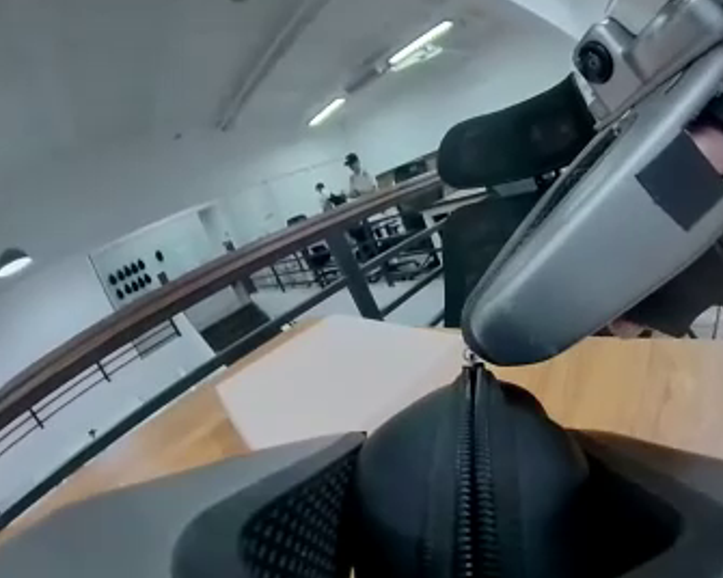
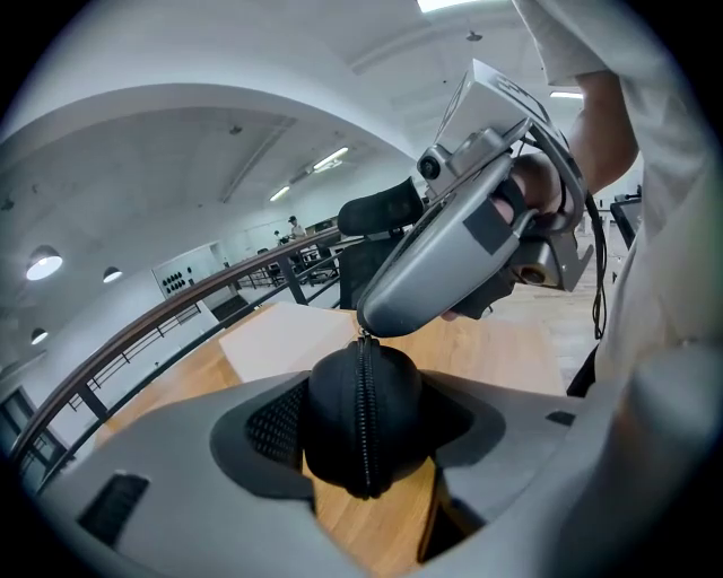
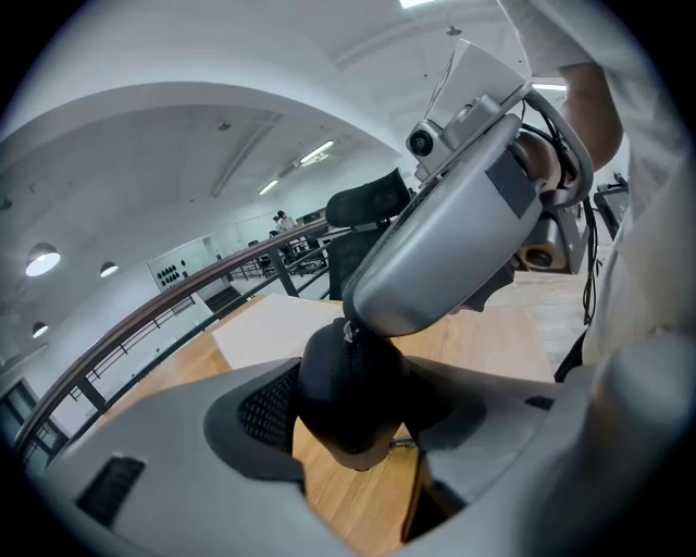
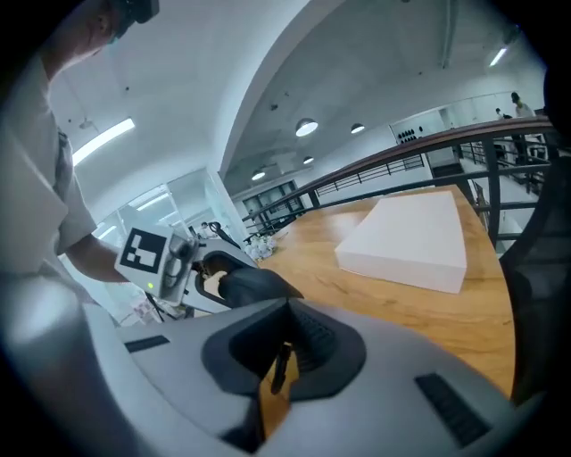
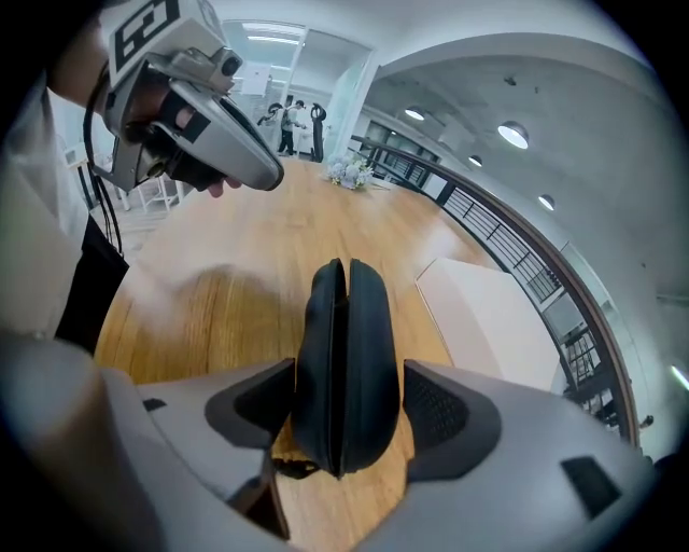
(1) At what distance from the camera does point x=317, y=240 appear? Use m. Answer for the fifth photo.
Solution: 0.246 metres
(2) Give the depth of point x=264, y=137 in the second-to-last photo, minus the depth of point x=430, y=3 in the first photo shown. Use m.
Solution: 0.760 metres
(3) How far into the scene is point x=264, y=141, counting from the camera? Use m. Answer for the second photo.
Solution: 2.567 metres
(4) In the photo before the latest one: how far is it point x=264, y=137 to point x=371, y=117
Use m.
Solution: 3.946 metres
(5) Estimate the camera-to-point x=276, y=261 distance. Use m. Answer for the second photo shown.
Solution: 0.961 metres
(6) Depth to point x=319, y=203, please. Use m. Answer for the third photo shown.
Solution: 4.919 metres
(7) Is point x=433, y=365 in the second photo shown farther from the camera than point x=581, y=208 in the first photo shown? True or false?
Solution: true
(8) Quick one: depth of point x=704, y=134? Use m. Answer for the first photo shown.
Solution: 0.045 metres
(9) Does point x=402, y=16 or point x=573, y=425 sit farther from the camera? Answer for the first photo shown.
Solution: point x=402, y=16
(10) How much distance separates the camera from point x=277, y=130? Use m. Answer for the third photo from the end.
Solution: 2.580 metres
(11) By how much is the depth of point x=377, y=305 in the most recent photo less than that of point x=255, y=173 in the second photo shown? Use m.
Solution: 3.531 metres
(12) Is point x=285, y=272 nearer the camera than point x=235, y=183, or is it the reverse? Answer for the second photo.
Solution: point x=285, y=272
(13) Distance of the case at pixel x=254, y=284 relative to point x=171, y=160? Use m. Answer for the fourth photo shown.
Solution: 3.121 metres
